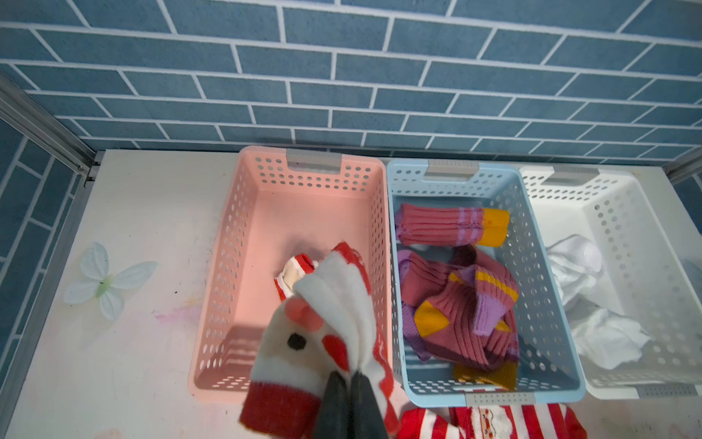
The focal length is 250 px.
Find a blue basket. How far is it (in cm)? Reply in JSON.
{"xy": [430, 183], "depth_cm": 40.3}
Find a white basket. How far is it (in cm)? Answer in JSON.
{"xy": [588, 202], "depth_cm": 44.0}
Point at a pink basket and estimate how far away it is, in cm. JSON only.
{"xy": [305, 200], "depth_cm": 42.0}
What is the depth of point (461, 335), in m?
0.320
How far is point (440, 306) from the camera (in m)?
0.344
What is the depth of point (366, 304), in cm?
9.6
